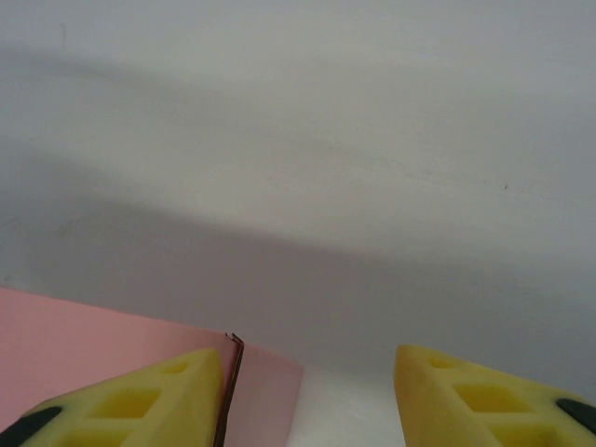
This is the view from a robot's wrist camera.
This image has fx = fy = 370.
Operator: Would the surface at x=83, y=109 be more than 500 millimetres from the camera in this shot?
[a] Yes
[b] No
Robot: [b] No
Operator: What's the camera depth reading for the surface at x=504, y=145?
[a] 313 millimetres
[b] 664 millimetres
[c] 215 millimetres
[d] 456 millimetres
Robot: [c] 215 millimetres
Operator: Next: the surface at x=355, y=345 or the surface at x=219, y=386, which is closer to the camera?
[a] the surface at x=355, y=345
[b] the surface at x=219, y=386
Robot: [b] the surface at x=219, y=386
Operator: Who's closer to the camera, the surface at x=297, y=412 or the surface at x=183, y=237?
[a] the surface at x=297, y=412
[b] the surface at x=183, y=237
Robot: [a] the surface at x=297, y=412
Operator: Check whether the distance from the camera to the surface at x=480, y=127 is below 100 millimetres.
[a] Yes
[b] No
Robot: [b] No
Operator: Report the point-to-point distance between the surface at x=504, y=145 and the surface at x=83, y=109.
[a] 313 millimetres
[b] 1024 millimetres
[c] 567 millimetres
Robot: [a] 313 millimetres
